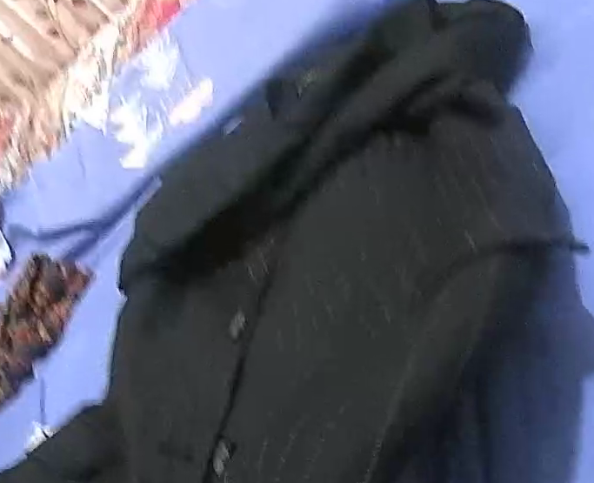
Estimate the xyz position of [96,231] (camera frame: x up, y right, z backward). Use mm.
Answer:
(25, -308, -791)

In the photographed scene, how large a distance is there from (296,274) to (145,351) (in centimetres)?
14.4

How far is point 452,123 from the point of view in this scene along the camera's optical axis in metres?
0.300

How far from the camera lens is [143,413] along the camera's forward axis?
32.2 centimetres

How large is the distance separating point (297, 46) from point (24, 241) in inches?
25.00

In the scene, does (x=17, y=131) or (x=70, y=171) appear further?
(x=17, y=131)

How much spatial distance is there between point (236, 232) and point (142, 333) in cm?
11.0

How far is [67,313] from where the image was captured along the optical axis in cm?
68.2

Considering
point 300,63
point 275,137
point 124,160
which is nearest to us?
point 275,137

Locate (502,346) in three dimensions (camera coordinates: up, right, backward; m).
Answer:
(-0.040, 0.086, -0.209)

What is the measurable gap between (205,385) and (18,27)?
1519mm

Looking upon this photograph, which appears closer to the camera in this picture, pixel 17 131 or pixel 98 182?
pixel 98 182

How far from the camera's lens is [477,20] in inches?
13.45

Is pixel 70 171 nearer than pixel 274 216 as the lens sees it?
No

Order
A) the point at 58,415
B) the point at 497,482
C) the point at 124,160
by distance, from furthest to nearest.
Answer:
1. the point at 124,160
2. the point at 58,415
3. the point at 497,482

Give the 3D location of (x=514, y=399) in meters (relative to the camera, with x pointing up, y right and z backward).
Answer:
(-0.057, 0.085, -0.188)

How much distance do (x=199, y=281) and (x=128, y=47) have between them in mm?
605

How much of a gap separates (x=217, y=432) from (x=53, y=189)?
72.8 cm

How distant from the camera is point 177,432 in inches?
11.37

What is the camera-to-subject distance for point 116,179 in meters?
0.766

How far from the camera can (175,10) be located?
79.9 cm

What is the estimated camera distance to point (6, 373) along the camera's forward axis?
0.636m

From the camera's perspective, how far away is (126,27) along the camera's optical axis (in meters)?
0.866
